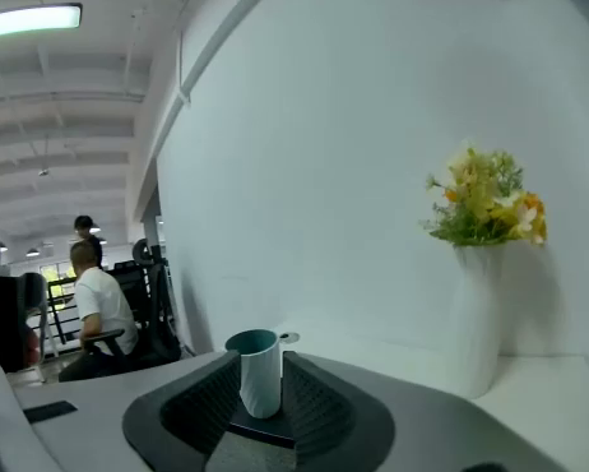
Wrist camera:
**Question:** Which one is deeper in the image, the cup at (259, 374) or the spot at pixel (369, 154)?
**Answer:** The spot at pixel (369, 154).

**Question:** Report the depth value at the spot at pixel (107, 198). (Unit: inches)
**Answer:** Approx. 147.0 inches.

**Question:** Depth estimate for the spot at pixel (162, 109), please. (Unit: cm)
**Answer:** Approx. 128.5 centimeters.

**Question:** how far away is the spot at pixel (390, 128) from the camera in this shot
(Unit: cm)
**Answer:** Approx. 37.6 centimeters.

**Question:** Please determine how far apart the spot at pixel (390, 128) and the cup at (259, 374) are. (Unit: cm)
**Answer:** Approx. 50.6 centimeters.

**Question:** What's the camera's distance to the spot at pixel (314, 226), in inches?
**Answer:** Approx. 21.0 inches.

